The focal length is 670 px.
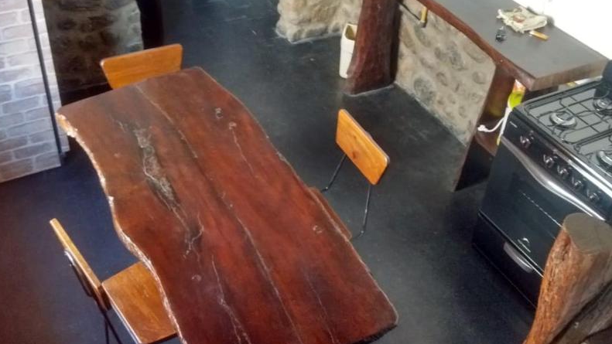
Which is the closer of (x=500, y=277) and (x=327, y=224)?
(x=327, y=224)

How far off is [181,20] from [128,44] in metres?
0.77

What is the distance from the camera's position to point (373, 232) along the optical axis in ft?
10.9

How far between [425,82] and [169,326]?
2.38m

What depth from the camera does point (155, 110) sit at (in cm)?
267

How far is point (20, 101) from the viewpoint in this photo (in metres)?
3.27

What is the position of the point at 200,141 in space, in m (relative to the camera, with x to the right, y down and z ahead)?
(-0.40, -0.12, 2.54)

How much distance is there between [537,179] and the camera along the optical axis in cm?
266

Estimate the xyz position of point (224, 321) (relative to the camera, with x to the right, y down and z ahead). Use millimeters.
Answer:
(-237, 436, 1953)

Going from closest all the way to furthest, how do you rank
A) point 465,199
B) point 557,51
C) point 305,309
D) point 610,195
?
1. point 305,309
2. point 610,195
3. point 557,51
4. point 465,199

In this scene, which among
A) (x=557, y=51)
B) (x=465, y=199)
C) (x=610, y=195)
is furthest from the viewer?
(x=465, y=199)

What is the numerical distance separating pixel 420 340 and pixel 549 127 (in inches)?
41.7

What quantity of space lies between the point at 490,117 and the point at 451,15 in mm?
572

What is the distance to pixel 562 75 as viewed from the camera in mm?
2768

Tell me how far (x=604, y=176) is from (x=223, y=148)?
141cm

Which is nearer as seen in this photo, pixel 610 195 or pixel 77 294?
pixel 610 195

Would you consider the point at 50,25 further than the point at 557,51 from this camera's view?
Yes

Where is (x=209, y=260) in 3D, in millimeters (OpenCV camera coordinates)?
(-304, 278, 2108)

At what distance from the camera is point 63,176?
140 inches

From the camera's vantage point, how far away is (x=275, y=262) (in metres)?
2.12

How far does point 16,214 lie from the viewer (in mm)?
3324

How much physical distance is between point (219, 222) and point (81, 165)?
5.48 feet

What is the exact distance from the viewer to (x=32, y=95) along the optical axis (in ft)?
10.8
